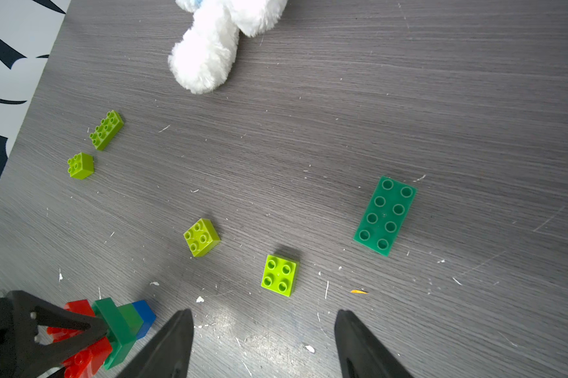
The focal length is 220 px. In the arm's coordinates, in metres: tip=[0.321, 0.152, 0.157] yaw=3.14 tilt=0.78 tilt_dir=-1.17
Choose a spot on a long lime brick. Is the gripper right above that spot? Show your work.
Long lime brick: at (106, 130)
Spot straight below the gripper: (320, 281)
Error right in the picture ≈ -0.356 m
Error up in the picture ≈ 0.222 m
Picture right, in the arm's axes = (cos(yaw), sin(yaw)) = (cos(3.14), sin(3.14)) = (-1.000, 0.002)
Picture up, in the arm's axes = (-sin(yaw), cos(yaw)) = (-0.002, -1.000)
Move = error right × picture right + error up × picture up = -0.356 × (-1.000, 0.002) + 0.222 × (-0.002, -1.000) = (0.356, -0.223) m
New position = tip + move = (0.321, 0.152) + (0.356, -0.223) = (0.677, -0.071) m
Distance to move = √(0.356² + (-0.223)²) = 0.420 m
Lined up (within 0.02 m)? 0.420 ≥ 0.02, so no
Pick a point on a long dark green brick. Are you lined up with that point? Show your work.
Long dark green brick: at (385, 216)
Spot straight below the gripper: (320, 281)
Error right in the picture ≈ 0.065 m
Error up in the picture ≈ 0.058 m
Picture right, in the arm's axes = (cos(yaw), sin(yaw)) = (cos(3.14), sin(3.14)) = (-1.000, 0.002)
Picture up, in the arm's axes = (-sin(yaw), cos(yaw)) = (-0.002, -1.000)
Move = error right × picture right + error up × picture up = 0.065 × (-1.000, 0.002) + 0.058 × (-0.002, -1.000) = (-0.065, -0.058) m
New position = tip + move = (0.321, 0.152) + (-0.065, -0.058) = (0.256, 0.094) m
Distance to move = √((-0.065)² + (-0.058)²) = 0.087 m
Lined up (within 0.02 m)? 0.087 ≥ 0.02, so no
